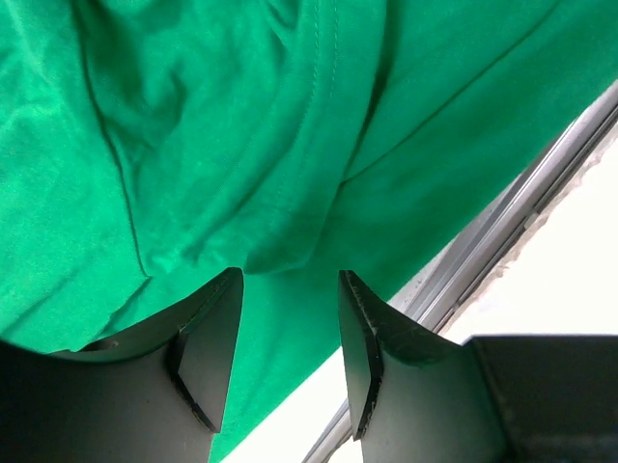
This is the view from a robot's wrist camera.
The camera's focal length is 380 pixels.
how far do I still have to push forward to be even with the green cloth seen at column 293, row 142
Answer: approx. 37 mm
